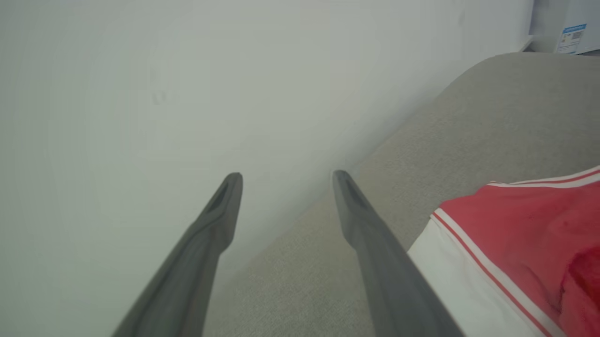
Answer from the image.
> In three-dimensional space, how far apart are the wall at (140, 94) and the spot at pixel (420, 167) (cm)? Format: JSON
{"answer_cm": 42.5}
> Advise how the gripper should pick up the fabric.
Pinch a fold gently and lift slowly.
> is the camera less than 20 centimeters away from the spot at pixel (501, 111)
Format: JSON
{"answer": false}
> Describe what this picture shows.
Two dark gripper fingers reach over a grey surface beside a pale wall, with red and white striped fabric on the right and part of a white object with a blue label in the top right corner.
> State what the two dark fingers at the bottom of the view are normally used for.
Gripping and picking up objects.
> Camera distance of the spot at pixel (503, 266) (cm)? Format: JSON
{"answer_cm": 21.0}
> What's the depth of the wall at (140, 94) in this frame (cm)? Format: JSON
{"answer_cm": 31.2}
